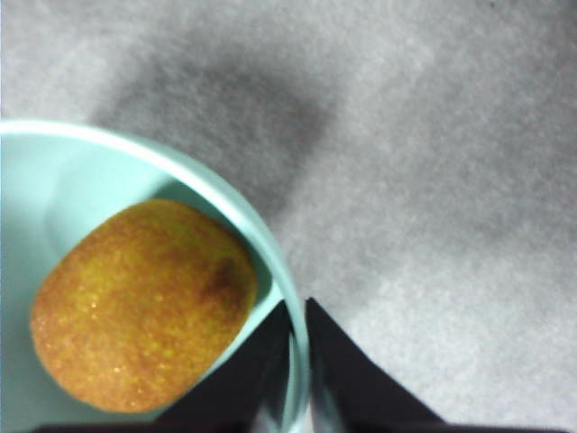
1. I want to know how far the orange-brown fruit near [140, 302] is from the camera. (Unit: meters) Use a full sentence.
The orange-brown fruit near [140, 302] has a depth from the camera of 0.101 m.
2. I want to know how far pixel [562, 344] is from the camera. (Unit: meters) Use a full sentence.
Pixel [562, 344] has a depth from the camera of 0.145 m.
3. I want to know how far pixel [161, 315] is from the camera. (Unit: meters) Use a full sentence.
Pixel [161, 315] has a depth from the camera of 0.101 m.
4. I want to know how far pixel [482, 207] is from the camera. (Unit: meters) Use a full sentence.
Pixel [482, 207] has a depth from the camera of 0.136 m.
